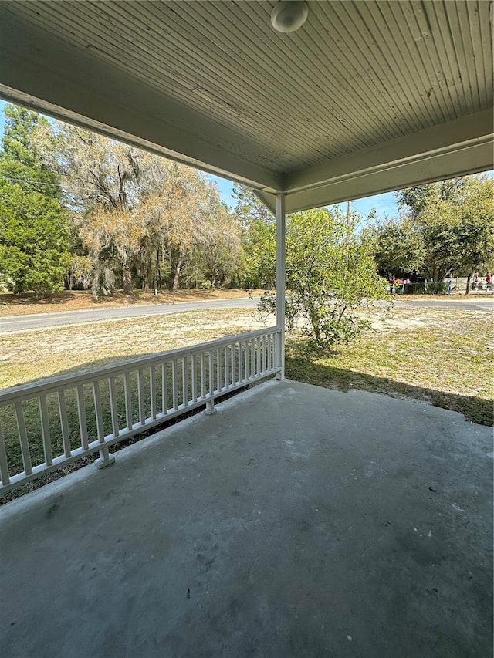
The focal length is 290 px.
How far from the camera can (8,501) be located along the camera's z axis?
1.88 meters

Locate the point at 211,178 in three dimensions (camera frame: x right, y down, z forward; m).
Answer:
(-1.42, -5.97, 11.45)

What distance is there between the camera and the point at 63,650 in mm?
1025

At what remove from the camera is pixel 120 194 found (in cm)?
910

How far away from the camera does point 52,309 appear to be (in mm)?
6895

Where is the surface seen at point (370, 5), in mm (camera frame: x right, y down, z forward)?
(573, -1500, 1336)

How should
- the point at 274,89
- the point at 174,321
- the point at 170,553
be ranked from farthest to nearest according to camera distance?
the point at 174,321 > the point at 274,89 > the point at 170,553

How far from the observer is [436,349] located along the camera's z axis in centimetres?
566

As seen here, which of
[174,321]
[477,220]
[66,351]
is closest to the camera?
[66,351]

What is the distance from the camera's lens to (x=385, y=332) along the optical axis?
720 cm

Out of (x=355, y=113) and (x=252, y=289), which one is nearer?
(x=355, y=113)

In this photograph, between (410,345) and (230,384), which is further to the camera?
(410,345)

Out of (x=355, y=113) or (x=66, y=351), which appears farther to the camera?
(x=66, y=351)

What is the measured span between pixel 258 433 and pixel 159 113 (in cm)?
275

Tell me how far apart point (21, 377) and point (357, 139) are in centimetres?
507

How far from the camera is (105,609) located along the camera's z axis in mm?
1172

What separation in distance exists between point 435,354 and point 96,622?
19.4 feet

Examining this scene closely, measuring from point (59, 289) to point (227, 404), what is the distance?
547 centimetres

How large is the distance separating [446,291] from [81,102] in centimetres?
1618

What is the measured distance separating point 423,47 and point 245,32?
0.99 metres

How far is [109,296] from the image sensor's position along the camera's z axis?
907 centimetres

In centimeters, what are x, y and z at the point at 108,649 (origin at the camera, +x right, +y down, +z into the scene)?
(-49, 114, 103)

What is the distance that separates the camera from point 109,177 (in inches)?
346
